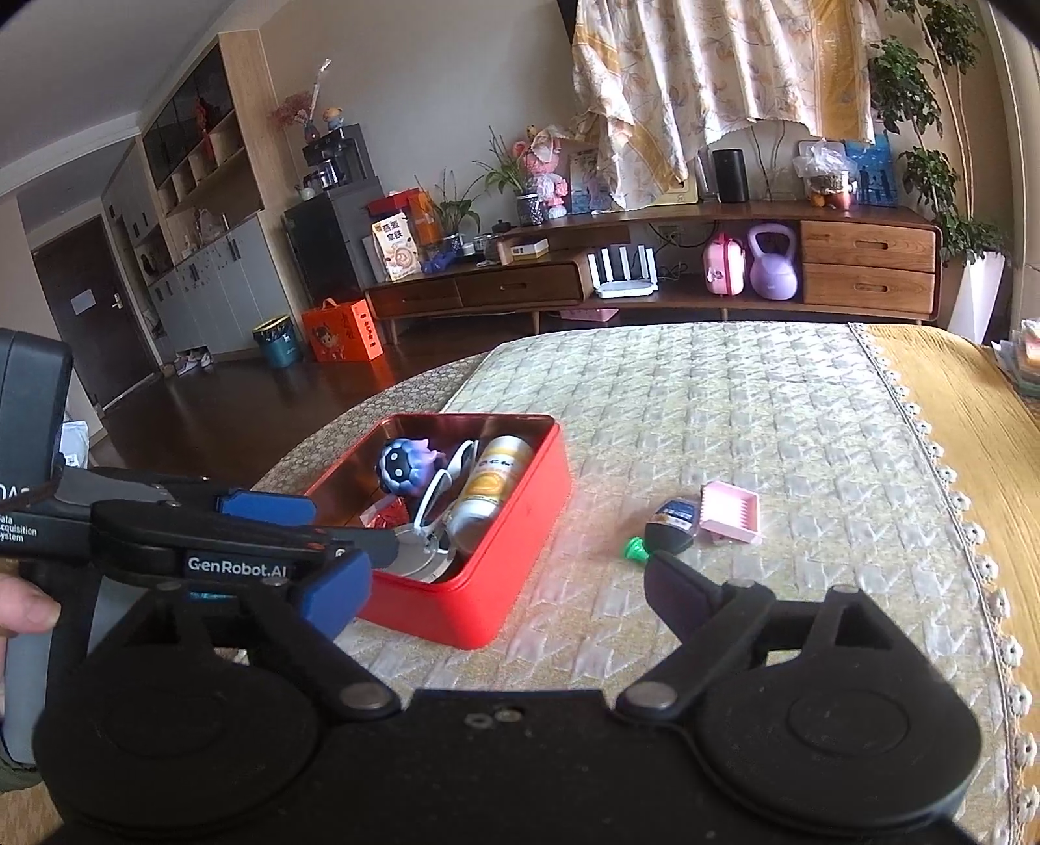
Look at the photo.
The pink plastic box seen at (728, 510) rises 0.7 inches from the table.
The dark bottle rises 0.6 inches from the table.
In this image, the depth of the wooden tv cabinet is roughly 46.4 inches.
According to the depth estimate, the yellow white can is 13.6 inches from the camera.
